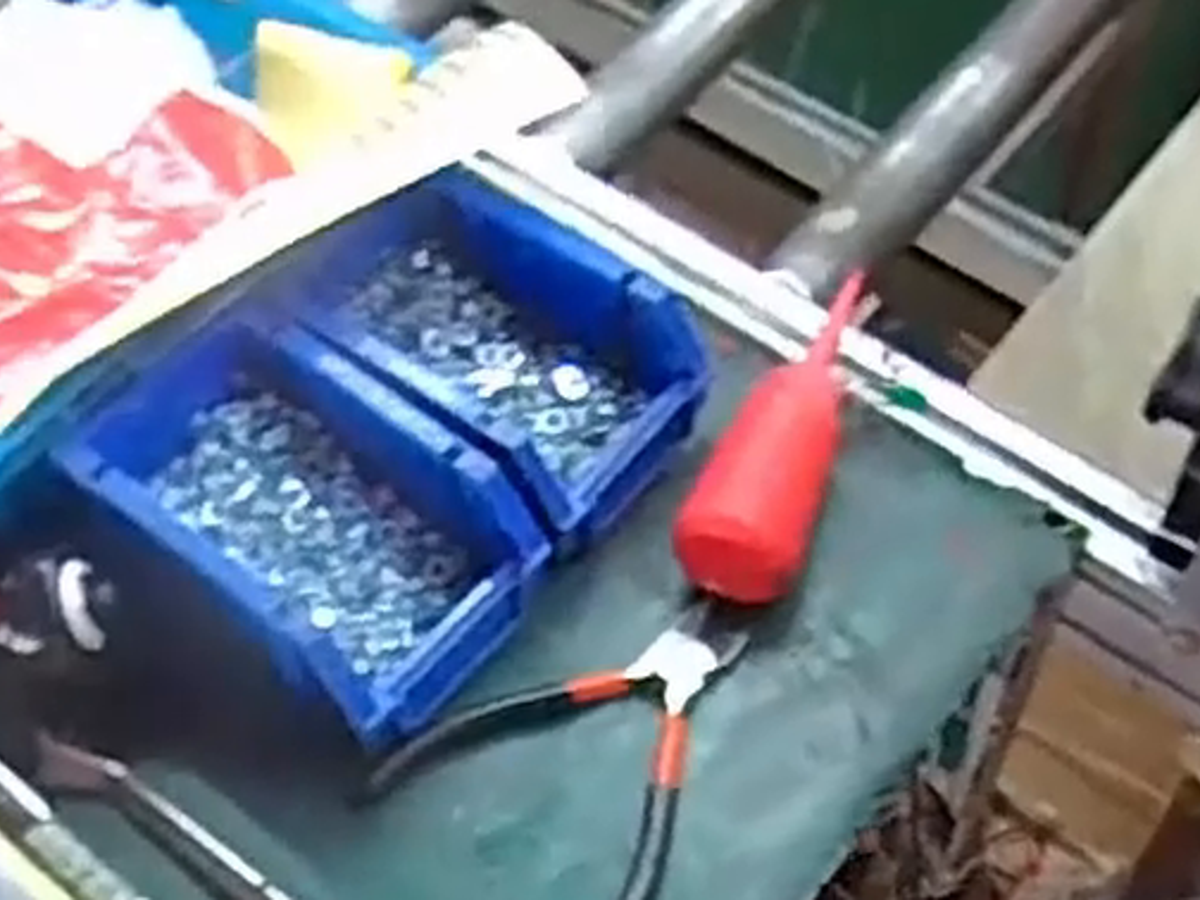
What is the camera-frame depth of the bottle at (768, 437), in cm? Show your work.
Opposite edges: (855, 272), (743, 606)
Actual size parallel to the image plane: about 14.4 cm
Size in the image = sqrt((855 - 743)^2 + (606 - 272)^2) = 352 px
Focal length: about 1710 px
Distance = focal length * actual size / size in the image = 1710 * 14.4 / 352 = 70.0 cm
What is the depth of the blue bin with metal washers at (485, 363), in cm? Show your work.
Opposite edges: (358, 219), (651, 485)
Actual size parallel to the image plane: about 16.2 cm
Size in the image = sqrt((651 - 358)^2 + (485 - 219)^2) = 396 px
Distance = focal length * actual size / size in the image = 1710 * 16.2 / 396 = 70.0 cm
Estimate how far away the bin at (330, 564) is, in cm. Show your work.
Opposite edges: (158, 366), (484, 663)
Actual size parallel to the image plane: about 16.8 cm
Size in the image = sqrt((484 - 158)^2 + (663 - 366)^2) = 441 px
Distance = focal length * actual size / size in the image = 1710 * 16.8 / 441 = 65.1 cm
